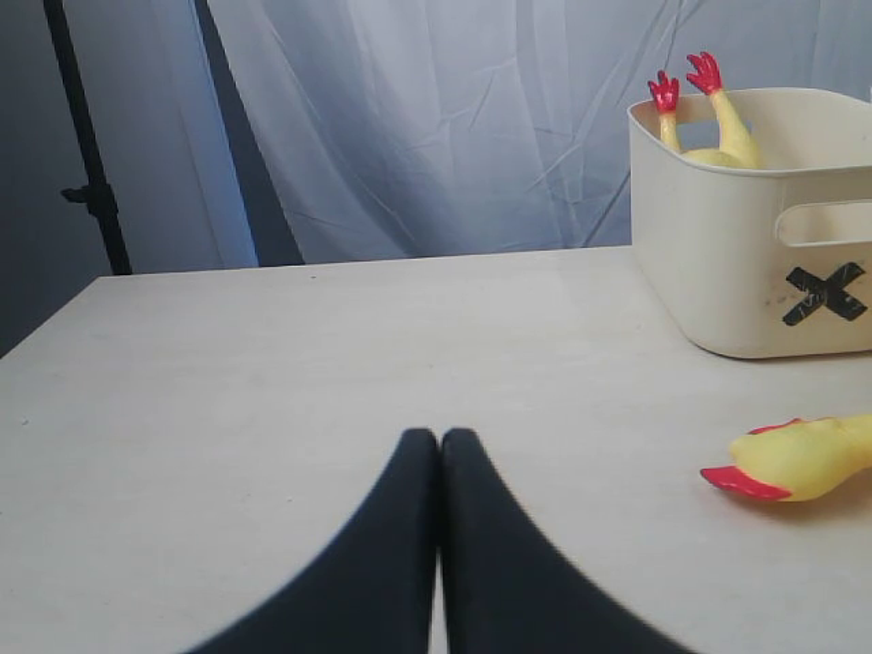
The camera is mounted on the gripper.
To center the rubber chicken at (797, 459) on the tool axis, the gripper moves 19 cm to the right and 13 cm down.
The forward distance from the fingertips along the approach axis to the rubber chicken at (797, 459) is 20 cm.
